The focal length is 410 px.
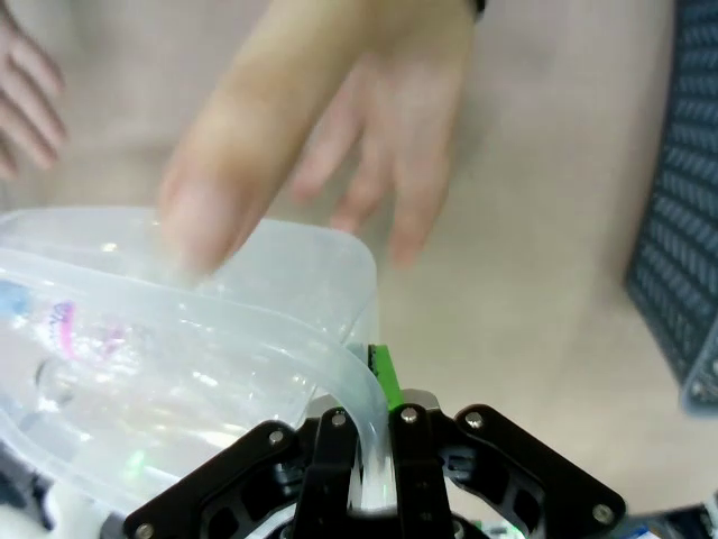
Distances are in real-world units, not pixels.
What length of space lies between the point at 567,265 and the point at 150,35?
0.36 meters

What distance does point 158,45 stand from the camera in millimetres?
245

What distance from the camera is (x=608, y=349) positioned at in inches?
11.55

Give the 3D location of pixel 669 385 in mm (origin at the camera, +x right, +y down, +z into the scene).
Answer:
(293, 102, 298)

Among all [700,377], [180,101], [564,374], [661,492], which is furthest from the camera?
[661,492]

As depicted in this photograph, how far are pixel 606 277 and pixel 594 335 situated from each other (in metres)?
0.05

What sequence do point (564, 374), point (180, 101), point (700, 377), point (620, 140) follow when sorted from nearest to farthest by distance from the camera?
point (700, 377) → point (620, 140) → point (180, 101) → point (564, 374)

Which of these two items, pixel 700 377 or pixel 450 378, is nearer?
pixel 700 377

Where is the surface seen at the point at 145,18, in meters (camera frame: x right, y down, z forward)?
(-0.164, -0.197, 0.236)

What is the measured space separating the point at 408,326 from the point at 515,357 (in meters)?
0.09

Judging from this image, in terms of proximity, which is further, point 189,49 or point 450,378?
point 450,378

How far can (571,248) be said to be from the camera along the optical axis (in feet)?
0.87

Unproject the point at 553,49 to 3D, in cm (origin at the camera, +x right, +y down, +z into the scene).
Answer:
(12.4, -14.5, 21.2)

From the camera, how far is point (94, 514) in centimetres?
51.7

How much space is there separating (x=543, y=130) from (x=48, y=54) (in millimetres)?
420

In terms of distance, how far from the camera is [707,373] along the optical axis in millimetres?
158

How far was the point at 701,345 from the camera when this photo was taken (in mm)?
158

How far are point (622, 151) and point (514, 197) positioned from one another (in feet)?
0.28

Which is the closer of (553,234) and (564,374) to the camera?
(553,234)

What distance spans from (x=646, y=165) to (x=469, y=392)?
9.07 inches

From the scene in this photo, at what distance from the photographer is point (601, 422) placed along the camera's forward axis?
326mm

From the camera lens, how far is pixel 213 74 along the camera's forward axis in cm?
25.1

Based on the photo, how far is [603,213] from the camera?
0.821ft
